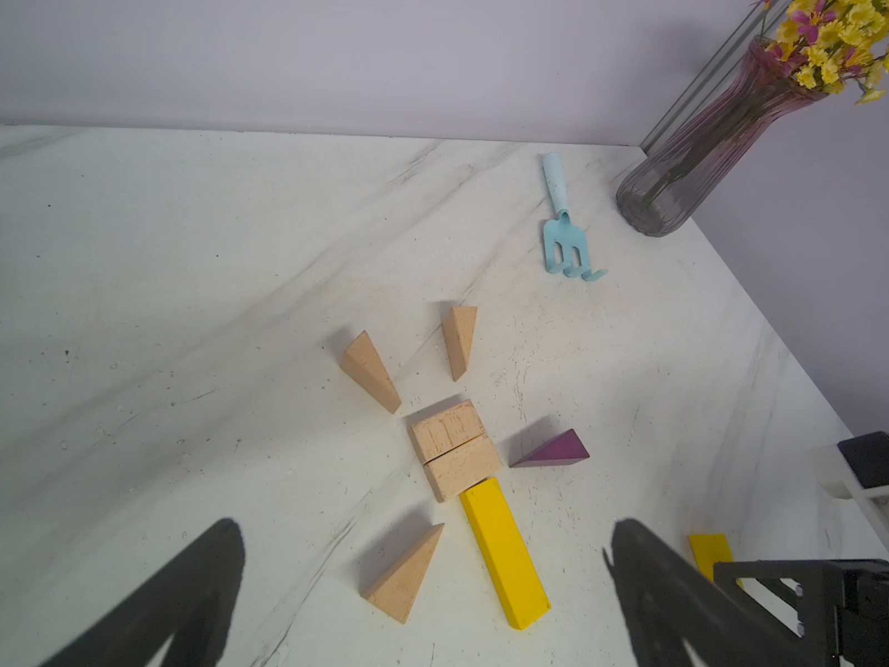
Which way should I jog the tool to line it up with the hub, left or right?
Right.
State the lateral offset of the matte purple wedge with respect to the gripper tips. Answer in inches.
Right: 4.0 inches.
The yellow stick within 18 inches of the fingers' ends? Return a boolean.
True
